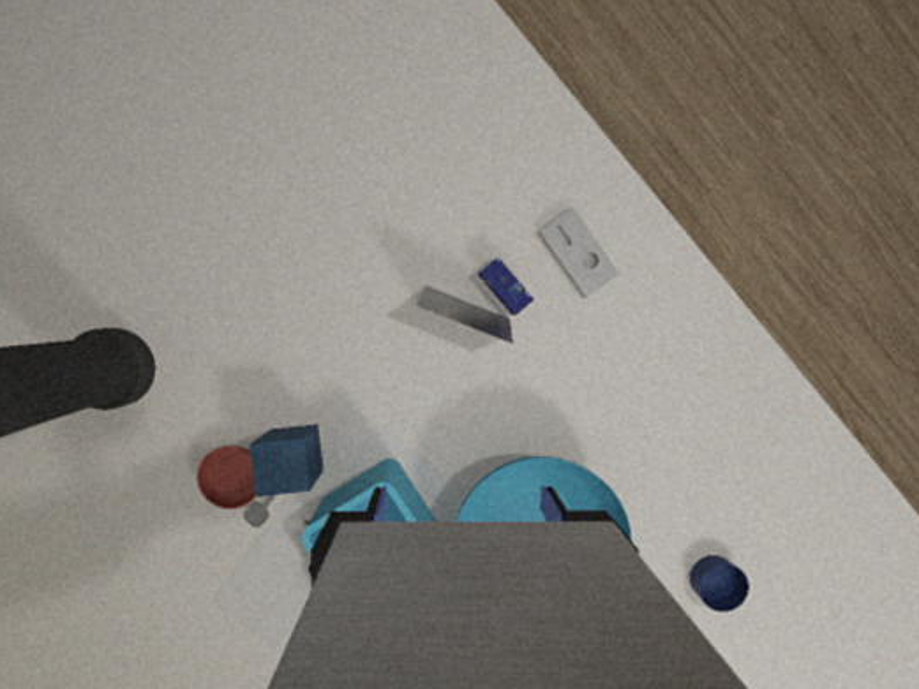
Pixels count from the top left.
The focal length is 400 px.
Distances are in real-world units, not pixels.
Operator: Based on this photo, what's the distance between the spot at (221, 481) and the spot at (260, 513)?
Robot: ~5.7cm.
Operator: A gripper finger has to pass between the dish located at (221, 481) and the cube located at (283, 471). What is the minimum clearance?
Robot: ~1.0cm.
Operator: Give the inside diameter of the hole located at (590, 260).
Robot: ~1.9cm.
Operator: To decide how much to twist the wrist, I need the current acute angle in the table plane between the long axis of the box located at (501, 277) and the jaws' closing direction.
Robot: ~50 degrees.
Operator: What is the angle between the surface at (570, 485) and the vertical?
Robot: ~58 degrees.
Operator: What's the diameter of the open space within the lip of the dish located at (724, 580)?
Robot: ~5.5cm.
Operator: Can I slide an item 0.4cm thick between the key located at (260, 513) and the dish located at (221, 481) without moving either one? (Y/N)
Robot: Y.
